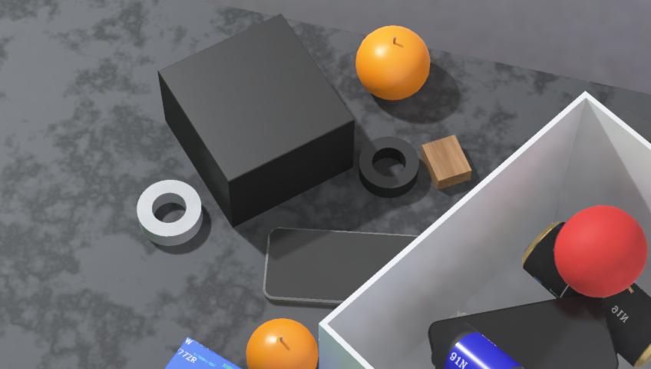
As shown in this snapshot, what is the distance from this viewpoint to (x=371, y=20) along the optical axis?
2.119 m

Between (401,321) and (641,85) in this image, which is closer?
(401,321)

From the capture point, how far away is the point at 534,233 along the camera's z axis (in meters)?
1.457

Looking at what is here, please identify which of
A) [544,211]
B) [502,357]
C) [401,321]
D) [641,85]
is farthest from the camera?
[641,85]

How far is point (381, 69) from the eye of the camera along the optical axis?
150.3 centimetres

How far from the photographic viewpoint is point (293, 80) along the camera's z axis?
57.48 inches

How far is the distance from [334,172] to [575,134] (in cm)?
26.0

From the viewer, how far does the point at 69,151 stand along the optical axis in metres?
1.523

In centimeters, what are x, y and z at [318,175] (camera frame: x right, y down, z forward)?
(-0.7, -0.8, 148.9)

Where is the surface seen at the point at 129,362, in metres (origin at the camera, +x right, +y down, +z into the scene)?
(-0.174, 0.158, 1.415)

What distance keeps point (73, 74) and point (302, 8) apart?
0.621 metres

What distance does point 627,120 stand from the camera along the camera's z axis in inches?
59.80

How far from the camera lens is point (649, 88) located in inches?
82.44

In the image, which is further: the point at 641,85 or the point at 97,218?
the point at 641,85

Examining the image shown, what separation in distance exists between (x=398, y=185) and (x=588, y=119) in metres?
0.233

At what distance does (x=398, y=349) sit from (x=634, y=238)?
0.240m

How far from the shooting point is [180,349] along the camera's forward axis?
122.1 cm
